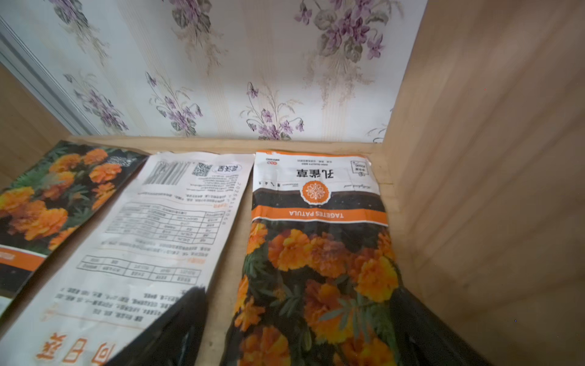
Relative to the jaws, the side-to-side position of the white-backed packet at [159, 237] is 10 cm to the left.
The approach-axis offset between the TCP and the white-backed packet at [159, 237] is 6 cm.
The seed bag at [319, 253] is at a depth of 14 cm.
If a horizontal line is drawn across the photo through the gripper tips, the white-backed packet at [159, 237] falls above it.
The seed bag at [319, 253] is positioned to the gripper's right.
